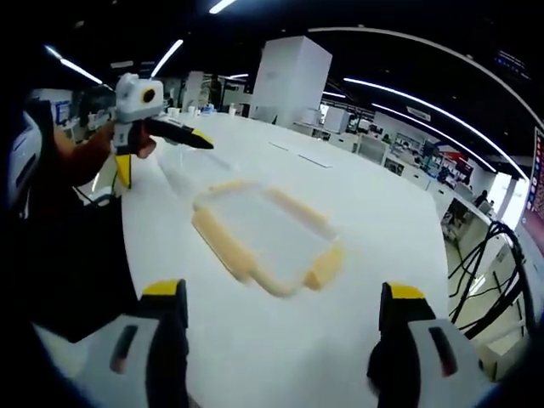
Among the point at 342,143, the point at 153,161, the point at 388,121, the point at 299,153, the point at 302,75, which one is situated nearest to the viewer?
the point at 153,161

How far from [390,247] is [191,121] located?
126.4 cm

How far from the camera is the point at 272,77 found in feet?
9.381

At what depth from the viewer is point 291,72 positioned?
8.419 feet

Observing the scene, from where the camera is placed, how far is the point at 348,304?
159 mm

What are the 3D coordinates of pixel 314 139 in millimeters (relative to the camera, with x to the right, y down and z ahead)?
(221, -448, 1135)

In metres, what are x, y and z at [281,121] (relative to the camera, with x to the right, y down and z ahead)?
(0.013, -1.531, 2.999)

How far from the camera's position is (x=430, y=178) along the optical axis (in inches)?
69.02

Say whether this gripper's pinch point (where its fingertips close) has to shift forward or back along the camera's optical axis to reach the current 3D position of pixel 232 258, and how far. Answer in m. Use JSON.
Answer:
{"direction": "forward", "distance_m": 0.049}

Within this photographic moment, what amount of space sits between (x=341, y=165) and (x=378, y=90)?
17.148ft

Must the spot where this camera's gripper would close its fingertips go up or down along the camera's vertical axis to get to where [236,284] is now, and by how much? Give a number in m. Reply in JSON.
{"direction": "down", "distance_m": 0.020}

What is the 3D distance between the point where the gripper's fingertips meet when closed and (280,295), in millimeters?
45

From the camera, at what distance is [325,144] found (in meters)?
1.060

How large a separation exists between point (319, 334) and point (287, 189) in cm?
27.9

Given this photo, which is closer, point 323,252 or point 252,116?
point 323,252

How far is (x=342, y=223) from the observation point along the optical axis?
29.7cm

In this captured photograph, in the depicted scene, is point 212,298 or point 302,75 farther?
point 302,75

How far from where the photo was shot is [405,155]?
228.8 cm

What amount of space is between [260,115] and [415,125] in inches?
211.84

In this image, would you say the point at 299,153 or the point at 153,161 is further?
the point at 299,153

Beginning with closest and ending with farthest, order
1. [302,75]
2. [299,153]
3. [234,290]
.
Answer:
[234,290], [299,153], [302,75]

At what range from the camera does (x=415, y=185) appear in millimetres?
829

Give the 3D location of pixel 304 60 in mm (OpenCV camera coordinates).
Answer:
(440, -2721, 2510)

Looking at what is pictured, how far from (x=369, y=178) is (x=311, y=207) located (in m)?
0.434

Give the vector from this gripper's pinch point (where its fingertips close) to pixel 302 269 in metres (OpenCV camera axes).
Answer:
(0.012, 0.015, 0.065)

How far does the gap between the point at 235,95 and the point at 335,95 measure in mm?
3283

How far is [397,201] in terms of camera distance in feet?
1.572
